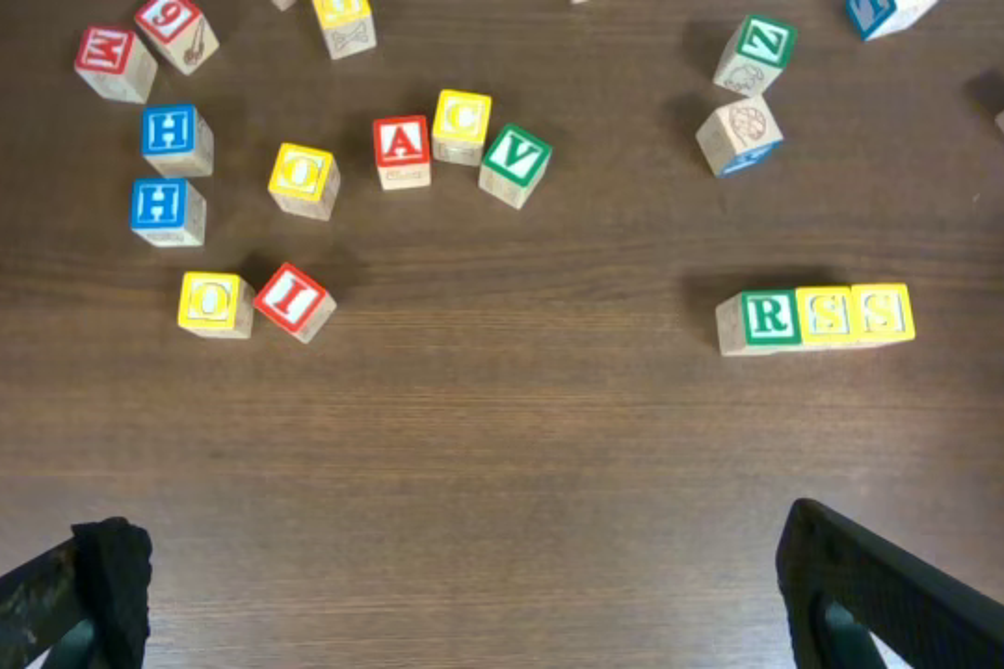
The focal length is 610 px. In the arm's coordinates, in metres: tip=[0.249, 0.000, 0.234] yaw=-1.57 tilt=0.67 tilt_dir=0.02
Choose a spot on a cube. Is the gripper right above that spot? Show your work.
Cube: pixel (170, 207)
Where the gripper would land: (448, 491)
Gap right in the image ≈ -0.155 m
Gap up in the image ≈ 0.152 m
Image right, in the arm's axes = (cos(yaw), sin(yaw)) = (cos(-1.57), sin(-1.57)) = (0.001, -1.000)
Image up, in the arm's axes = (-sin(yaw), cos(yaw)) = (1.000, 0.001)
Move = gap right × image right + gap up × image up = -0.155 × (0.001, -1.000) + 0.152 × (1.000, 0.001) = (0.152, 0.155) m
Goal = tip + move = (0.249, 0.000) + (0.152, 0.155) = (0.401, 0.155) m
Length of the move = √(0.152² + 0.155²) = 0.217 m
Lined up (within 0.02 m)? 0.217 ≥ 0.02, so no
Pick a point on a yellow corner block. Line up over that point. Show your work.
Yellow corner block: pixel (463, 110)
Where the gripper would land: (448, 491)
Gap right in the image ≈ 0.008 m
Gap up in the image ≈ 0.213 m
Image right, in the arm's axes = (cos(yaw), sin(yaw)) = (cos(-1.57), sin(-1.57)) = (0.001, -1.000)
Image up, in the arm's axes = (-sin(yaw), cos(yaw)) = (1.000, 0.001)
Move = gap right × image right + gap up × image up = 0.008 × (0.001, -1.000) + 0.213 × (1.000, 0.001) = (0.213, -0.008) m
Goal = tip + move = (0.249, 0.000) + (0.213, -0.008) = (0.462, -0.008) m
Length of the move = √(0.213² + (-0.008)²) = 0.213 m
Lined up to begin with (within 0.02 m)? 0.213 ≥ 0.02, so no
